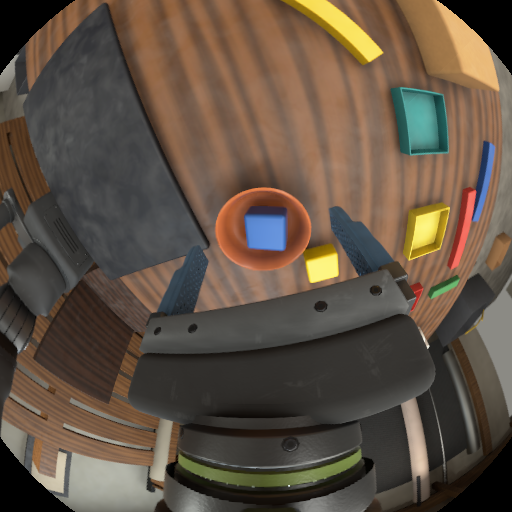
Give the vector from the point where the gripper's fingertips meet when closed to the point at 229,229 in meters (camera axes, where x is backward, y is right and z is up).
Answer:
(-0.105, -0.043, 0.020)

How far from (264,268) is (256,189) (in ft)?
0.376

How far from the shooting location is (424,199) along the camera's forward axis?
22.9 centimetres

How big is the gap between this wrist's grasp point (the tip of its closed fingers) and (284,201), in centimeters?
10.3

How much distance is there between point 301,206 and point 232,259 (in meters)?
0.115

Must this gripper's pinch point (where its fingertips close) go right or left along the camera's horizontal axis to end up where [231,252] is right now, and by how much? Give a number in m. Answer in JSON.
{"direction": "left", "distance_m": 0.040}

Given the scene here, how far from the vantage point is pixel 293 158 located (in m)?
0.215

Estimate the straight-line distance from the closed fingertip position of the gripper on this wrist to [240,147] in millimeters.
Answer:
133

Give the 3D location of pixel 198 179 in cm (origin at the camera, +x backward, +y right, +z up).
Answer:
(-23.3, -7.8, 10.3)

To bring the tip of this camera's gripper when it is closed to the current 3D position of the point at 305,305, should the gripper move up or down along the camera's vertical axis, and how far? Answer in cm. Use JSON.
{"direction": "down", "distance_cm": 3.3}

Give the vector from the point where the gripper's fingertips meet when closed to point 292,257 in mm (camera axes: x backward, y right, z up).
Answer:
(-103, 44, -18)

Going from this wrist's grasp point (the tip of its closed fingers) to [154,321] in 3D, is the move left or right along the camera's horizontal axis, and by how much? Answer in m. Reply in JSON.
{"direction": "left", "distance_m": 0.057}

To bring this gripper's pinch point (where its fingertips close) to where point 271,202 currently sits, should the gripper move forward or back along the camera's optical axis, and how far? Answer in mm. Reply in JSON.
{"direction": "forward", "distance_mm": 89}

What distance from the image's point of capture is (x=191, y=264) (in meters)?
0.139

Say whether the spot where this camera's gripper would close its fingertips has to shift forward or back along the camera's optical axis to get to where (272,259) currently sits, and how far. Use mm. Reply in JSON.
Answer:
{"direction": "forward", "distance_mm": 120}

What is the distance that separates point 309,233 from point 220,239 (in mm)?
113

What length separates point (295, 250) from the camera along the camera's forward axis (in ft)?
0.840

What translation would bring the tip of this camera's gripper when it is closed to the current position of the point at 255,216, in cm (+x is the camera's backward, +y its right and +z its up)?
(-6.9, -0.7, 3.1)

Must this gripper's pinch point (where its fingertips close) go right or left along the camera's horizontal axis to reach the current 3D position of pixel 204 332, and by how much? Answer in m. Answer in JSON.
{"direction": "left", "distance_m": 0.026}

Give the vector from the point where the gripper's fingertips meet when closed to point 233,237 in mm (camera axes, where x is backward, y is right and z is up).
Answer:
(-113, -39, 10)
